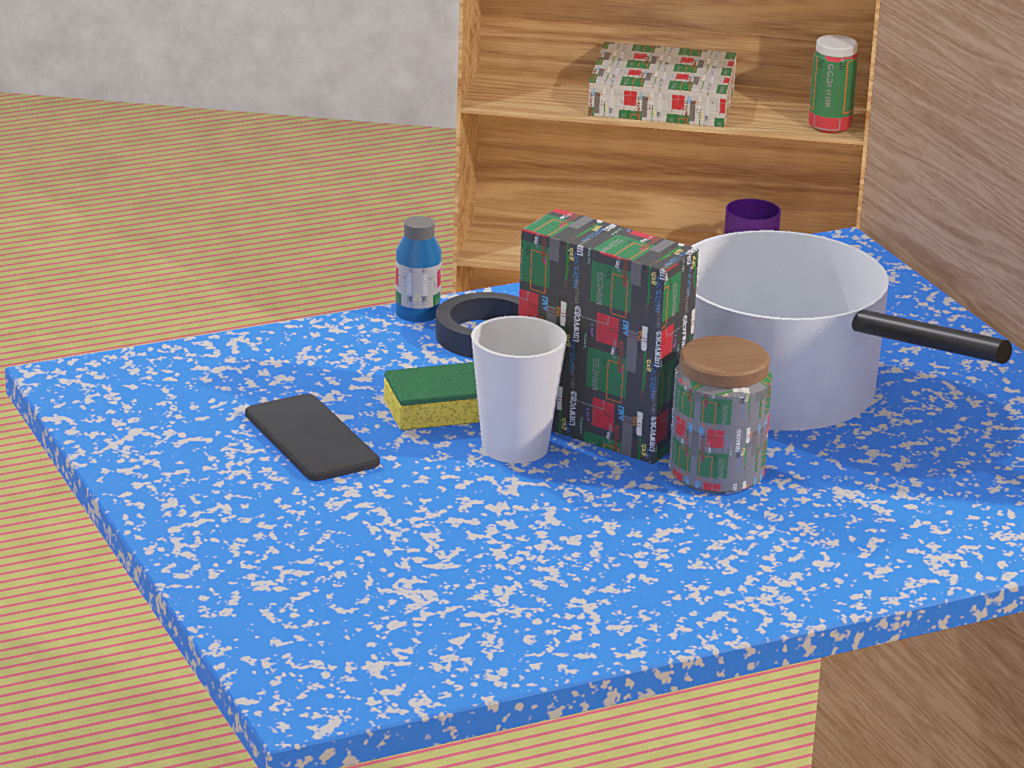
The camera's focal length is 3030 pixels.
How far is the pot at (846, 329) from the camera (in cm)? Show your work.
True size ≈ 23.9 cm
Opposite edges: (694, 332), (948, 327)
Apparent size = √((948 - 694)² + (332 - 327)²) = 254 px
Depth = focal length × true size / apparent size = 3030 × 23.9 / 254 = 285.1 cm
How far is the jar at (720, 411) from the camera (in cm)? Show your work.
True size ≈ 14.0 cm
Opposite edges: (716, 493), (725, 336)
Apparent size = √((725 - 716)² + (493 - 336)²) = 157 px
Depth = focal length × true size / apparent size = 3030 × 14.0 / 157 = 270.2 cm
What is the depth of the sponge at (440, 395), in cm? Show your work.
True size ≈ 8.6 cm
Opposite edges: (385, 401), (476, 392)
Apparent size = √((476 - 385)² + (401 - 392)²) = 91 px
Depth = focal length × true size / apparent size = 3030 × 8.6 / 91 = 286.4 cm
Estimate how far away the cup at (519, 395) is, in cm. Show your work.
True size ≈ 13.3 cm
Opposite edges: (519, 316), (519, 462)
Apparent size = 462 - 316 = 146 px
Depth = focal length × true size / apparent size = 3030 × 13.3 / 146 = 276.0 cm
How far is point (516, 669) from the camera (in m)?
2.42
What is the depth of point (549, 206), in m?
4.83
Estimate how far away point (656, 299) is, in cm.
266.4
